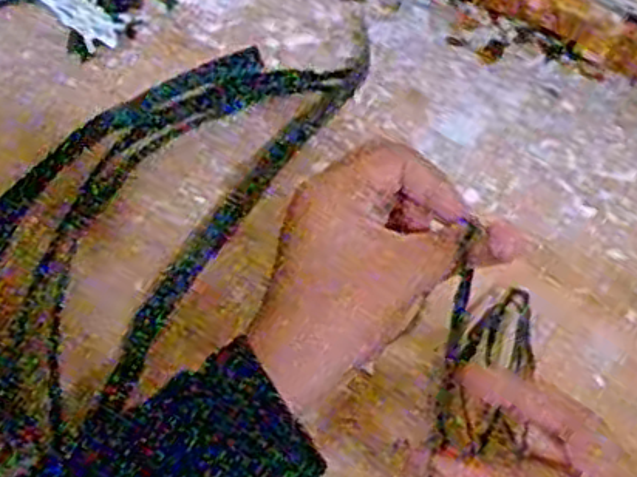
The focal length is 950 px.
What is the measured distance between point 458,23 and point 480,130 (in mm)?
90

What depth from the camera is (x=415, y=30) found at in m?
0.62

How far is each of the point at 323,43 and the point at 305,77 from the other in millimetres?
42

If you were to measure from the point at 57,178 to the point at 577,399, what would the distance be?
0.29 meters

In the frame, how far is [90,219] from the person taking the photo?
524mm

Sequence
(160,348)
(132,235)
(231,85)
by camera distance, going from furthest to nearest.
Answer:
(231,85) → (132,235) → (160,348)

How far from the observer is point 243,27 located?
0.62 metres

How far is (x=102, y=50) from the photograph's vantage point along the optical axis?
59.4 cm

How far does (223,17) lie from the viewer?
24.79 inches

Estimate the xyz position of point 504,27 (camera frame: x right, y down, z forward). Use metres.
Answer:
(0.120, -0.137, 0.620)

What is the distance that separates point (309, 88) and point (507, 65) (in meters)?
0.13

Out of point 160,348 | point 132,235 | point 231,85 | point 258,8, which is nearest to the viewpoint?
point 160,348

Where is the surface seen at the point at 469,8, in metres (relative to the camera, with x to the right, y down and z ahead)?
(0.098, -0.151, 0.624)

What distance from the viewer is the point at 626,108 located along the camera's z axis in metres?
0.59

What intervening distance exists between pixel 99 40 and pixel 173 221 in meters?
0.14

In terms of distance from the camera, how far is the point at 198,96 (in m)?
0.56

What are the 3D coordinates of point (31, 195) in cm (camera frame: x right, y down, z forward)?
(-16.1, -2.4, 51.9)

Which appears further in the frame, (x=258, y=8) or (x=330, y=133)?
(x=258, y=8)

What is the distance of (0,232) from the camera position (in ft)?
1.67

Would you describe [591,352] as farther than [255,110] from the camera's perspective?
No

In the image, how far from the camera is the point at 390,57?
60.8 cm

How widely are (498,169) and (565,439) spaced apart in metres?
0.17

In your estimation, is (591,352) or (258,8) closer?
(591,352)
